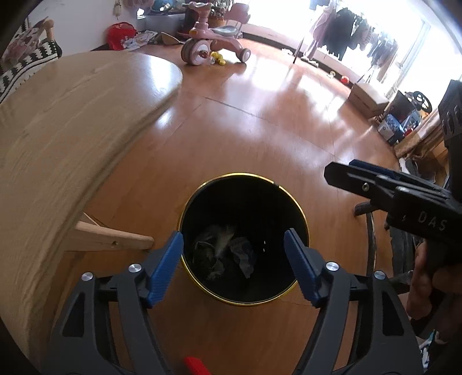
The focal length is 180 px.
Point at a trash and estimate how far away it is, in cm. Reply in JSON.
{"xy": [241, 247], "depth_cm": 48.1}
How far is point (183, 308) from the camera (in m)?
0.397
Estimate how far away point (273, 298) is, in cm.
24.0
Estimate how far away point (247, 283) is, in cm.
43.3
